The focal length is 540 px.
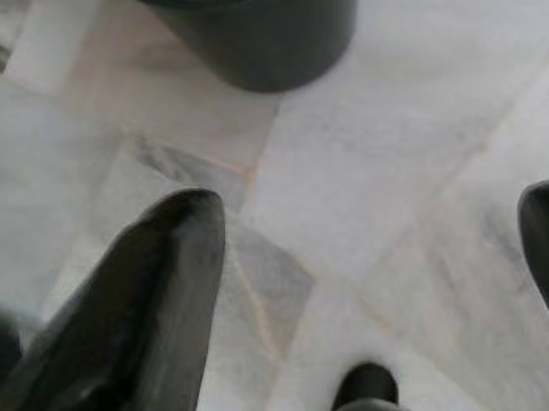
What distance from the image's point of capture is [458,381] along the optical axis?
629mm

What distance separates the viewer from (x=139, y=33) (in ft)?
2.639

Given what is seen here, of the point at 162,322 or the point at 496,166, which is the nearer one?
the point at 162,322

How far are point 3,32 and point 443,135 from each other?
0.702 meters

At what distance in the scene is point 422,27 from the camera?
2.329 ft

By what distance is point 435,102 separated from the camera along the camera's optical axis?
692mm

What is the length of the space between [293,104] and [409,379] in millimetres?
380

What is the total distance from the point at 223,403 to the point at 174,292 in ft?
2.133

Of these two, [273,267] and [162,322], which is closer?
[162,322]

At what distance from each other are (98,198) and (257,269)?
0.838 ft

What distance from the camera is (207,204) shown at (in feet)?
0.303

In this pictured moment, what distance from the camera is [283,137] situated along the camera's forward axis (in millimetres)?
727

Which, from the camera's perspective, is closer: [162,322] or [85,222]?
[162,322]

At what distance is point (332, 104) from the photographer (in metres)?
0.720

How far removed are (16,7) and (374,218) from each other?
2.173 ft

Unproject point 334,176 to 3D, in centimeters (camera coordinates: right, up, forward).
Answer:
(8.0, 3.7, 70.3)

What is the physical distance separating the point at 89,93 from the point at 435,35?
1.664ft

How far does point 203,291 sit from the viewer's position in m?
0.086

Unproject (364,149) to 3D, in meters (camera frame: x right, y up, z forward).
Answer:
(0.119, 0.074, 0.701)

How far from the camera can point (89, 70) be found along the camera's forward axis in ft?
2.681

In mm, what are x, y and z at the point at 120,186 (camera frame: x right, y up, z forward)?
(-215, 27, 770)
